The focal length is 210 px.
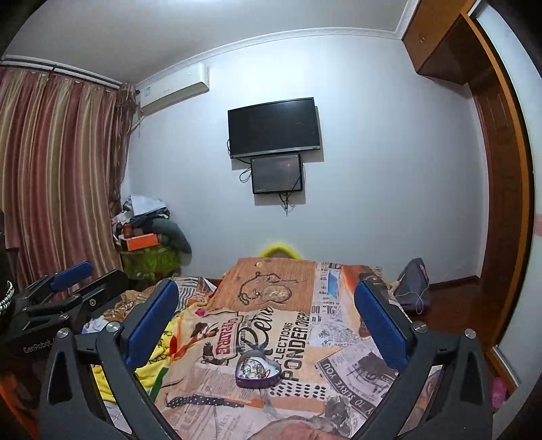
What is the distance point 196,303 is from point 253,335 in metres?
0.467

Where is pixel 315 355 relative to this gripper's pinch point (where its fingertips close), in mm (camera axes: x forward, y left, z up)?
(294, -124, -283)

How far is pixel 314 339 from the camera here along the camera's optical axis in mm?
481

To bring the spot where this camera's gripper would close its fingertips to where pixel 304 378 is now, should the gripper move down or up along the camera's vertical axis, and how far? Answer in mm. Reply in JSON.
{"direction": "down", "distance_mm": 312}

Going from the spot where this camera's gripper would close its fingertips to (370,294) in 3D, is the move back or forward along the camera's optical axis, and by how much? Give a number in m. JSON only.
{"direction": "back", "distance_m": 0.026}

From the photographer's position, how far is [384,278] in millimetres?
1553

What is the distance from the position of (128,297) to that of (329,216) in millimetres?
1549

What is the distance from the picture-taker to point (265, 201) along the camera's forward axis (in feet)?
5.685

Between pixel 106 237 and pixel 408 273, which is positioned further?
pixel 106 237

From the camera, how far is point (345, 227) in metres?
1.599

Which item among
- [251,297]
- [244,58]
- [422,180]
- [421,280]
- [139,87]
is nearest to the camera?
[251,297]

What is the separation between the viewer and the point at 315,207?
1635 millimetres

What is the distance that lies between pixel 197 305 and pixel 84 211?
5.110 feet

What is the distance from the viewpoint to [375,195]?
1.493 meters

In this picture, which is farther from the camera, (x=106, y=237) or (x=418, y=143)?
(x=106, y=237)

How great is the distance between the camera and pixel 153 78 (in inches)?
70.17

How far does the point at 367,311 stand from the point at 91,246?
2146 mm

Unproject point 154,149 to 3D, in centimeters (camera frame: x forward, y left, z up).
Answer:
(194.4, 119.2, 80.6)

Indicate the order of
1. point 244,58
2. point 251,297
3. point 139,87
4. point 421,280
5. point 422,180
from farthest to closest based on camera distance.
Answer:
point 139,87 > point 244,58 > point 422,180 > point 421,280 > point 251,297

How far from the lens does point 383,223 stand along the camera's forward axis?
1508 mm

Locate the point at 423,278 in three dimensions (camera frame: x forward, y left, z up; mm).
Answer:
(1269, -1269, -430)

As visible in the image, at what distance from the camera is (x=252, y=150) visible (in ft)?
5.287

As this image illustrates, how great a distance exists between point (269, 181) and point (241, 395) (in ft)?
4.823

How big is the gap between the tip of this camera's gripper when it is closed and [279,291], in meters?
0.791

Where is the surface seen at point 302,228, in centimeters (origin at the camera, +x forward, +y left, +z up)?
(169.1, -31.3, -4.0)

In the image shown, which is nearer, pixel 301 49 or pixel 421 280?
pixel 421 280

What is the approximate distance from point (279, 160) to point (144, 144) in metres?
1.583
